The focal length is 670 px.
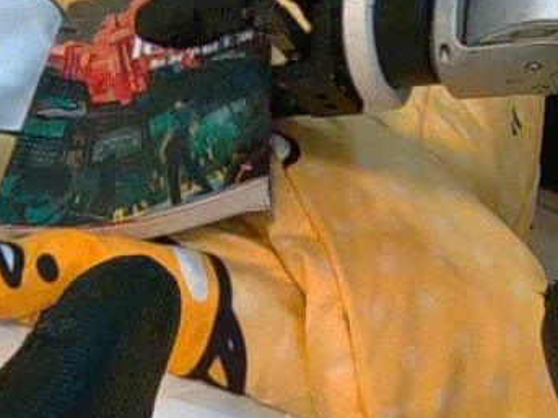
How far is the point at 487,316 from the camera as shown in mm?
313

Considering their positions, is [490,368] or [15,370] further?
[490,368]

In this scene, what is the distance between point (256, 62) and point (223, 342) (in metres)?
0.13

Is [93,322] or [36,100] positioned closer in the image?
[93,322]

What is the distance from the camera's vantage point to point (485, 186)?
42.3 cm

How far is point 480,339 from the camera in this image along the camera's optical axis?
0.31 m

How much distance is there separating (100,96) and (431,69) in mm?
168

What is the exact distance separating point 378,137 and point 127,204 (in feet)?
0.50

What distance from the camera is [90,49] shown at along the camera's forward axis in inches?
14.44

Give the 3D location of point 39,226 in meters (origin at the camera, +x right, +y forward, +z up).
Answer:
(-0.104, 0.293, -0.009)

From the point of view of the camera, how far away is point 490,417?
298 millimetres

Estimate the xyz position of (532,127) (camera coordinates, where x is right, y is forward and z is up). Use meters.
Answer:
(0.209, 0.545, 0.066)

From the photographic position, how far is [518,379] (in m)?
0.31

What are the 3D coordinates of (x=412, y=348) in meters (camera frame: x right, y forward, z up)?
(0.059, 0.291, -0.063)

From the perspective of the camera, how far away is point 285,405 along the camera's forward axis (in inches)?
11.18

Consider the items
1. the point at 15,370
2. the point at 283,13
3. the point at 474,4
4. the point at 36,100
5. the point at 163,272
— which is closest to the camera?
the point at 15,370

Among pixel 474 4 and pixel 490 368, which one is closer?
pixel 474 4

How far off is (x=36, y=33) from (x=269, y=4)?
0.15 meters

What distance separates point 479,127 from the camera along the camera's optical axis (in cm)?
44.1

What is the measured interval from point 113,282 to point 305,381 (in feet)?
0.68

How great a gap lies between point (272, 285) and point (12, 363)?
22.3 centimetres

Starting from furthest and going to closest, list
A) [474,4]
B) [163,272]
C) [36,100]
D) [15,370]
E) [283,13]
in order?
[36,100], [283,13], [474,4], [163,272], [15,370]

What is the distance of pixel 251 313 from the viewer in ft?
0.93
